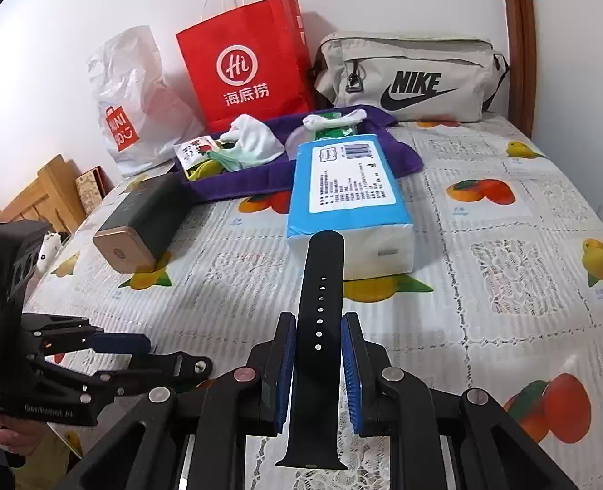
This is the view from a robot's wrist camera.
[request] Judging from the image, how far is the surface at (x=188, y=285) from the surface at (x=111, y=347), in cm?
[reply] Approx. 10.1 centimetres.
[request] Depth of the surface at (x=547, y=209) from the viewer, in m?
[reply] Approx. 0.220 metres.
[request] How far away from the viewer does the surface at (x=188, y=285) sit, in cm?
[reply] Approx. 26.0 centimetres.
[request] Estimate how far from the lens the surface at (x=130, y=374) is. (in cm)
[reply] Approx. 14.9 centimetres.
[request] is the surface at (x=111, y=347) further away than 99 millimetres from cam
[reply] Yes.
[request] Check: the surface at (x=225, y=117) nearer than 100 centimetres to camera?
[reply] Yes.
